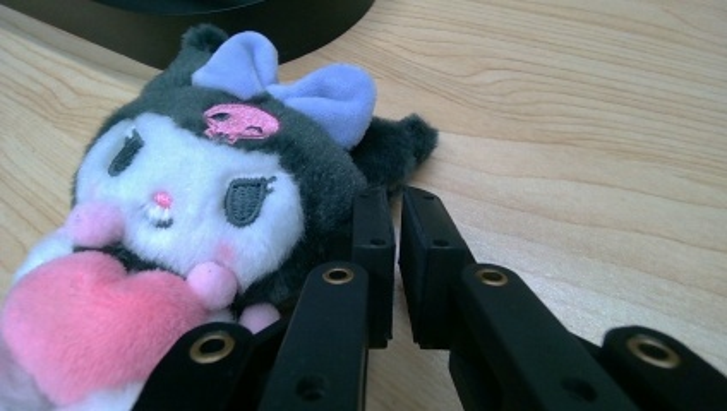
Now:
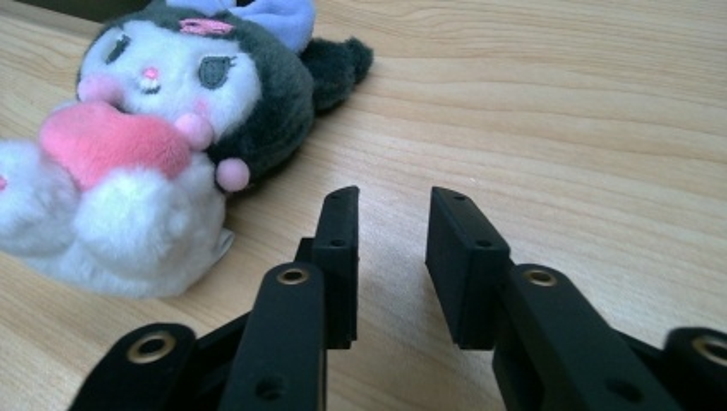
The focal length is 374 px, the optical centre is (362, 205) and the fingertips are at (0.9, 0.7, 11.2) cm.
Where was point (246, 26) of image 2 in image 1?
[290, 124]
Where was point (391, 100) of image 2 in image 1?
[454, 195]
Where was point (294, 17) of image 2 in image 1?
[350, 105]
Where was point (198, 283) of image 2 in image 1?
out of view
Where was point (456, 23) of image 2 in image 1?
[533, 93]
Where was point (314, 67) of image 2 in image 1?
[369, 165]
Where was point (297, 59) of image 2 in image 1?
[350, 161]
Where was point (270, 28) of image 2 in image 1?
[318, 118]
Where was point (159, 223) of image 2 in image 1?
out of view
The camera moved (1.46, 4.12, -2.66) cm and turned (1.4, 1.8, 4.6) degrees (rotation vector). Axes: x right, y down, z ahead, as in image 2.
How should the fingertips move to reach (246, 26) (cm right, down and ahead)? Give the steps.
In image 1: (290, 124)
Lens distortion: small
Corrected for the turn = (290, 124) rotated by (-1.4, -1.8, -4.6) degrees = (272, 139)
Shift in y = 139 − 26 = 113 px
Pixels from centre = 139 − 205 = -66 px
Depth = (focal length × move down − pixels from centre × move ahead) ÷ shift = (374 × 4.12 − (-66) × (-2.66)) ÷ 113 = (1540.88 − 175.56) ÷ 113 = 1365.32 ÷ 113 = 12.1 cm
Right of the camera = (x − centre x) × depth ÷ focal length = (246 − 362) × 12.1 ÷ 374 = -3.8 cm
Down from the camera = (y − centre y) × depth ÷ focal length = (26 − 205) × 12.1 ÷ 374 = -5.8 cm
From the fingertips = (right, down, depth) − fingertips = (-3.8, -5.8, 12.1) − (0.9, 0.7, 11.2) = (-4.7, -6.5, 0.9) cm
Is that point where the fingertips would close? no
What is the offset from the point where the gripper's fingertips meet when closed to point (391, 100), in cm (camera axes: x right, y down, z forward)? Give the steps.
In image 1: (454, 195)
Lens distortion: small
Corrected for the turn = (454, 195) rotated by (-1.4, -1.8, -4.6) degrees = (441, 197)
Shift in y = 197 − 100 = 97 px
Pixels from centre = 197 − 205 = -8 px
Depth = (focal length × move down − pixels from centre × move ahead) ÷ shift = (374 × 4.12 − (-8) × (-2.66)) ÷ 97 = (1540.88 − 21.28) ÷ 97 = 1519.6 ÷ 97 = 15.7 cm
Right of the camera = (x − centre x) × depth ÷ focal length = (391 − 362) × 15.7 ÷ 374 = 1.2 cm
Down from the camera = (y − centre y) × depth ÷ focal length = (100 − 205) × 15.7 ÷ 374 = -4.4 cm
From the fingertips = (right, down, depth) − fingertips = (1.2, -4.4, 15.7) − (0.9, 0.7, 11.2) = (0.3, -5.1, 4.5) cm
Is that point where the fingertips would close? no
